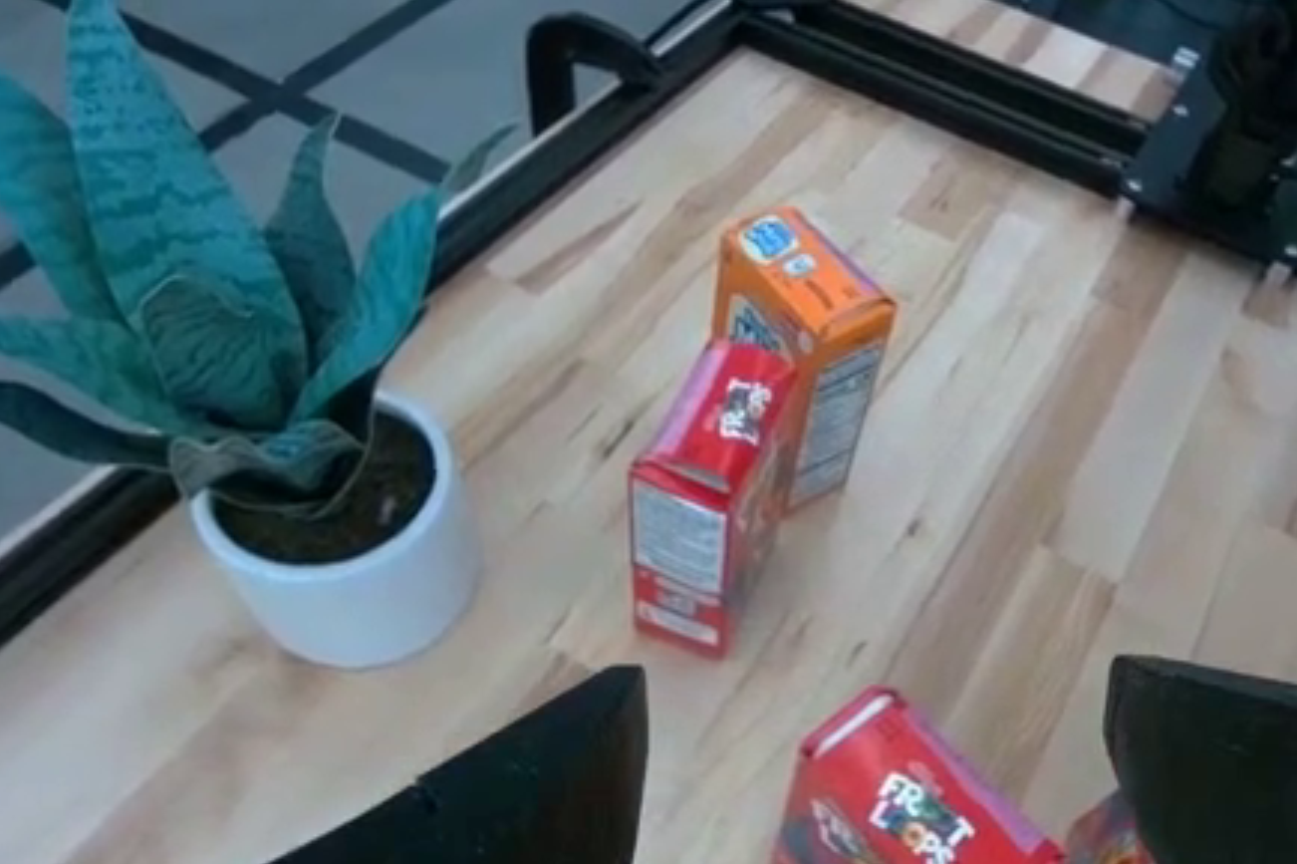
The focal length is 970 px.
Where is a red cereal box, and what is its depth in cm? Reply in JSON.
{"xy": [912, 859], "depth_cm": 27.7}
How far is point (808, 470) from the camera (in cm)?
46.3
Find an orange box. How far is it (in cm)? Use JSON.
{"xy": [799, 306], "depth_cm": 39.5}
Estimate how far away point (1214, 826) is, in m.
0.085
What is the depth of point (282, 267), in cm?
34.5
